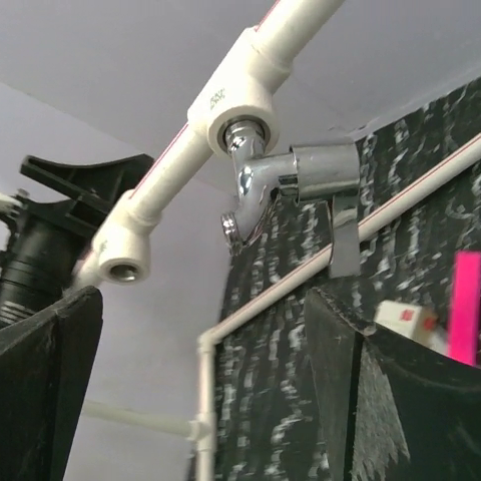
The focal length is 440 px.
the faucet at (x=297, y=172) sideways distance from gripper (centimeters)	4 right
distance camera to the pink strip at (x=464, y=301) (centimeters)	47
the pink strip at (x=464, y=301) horizontal offset from tool tip (centimeters)	27 right
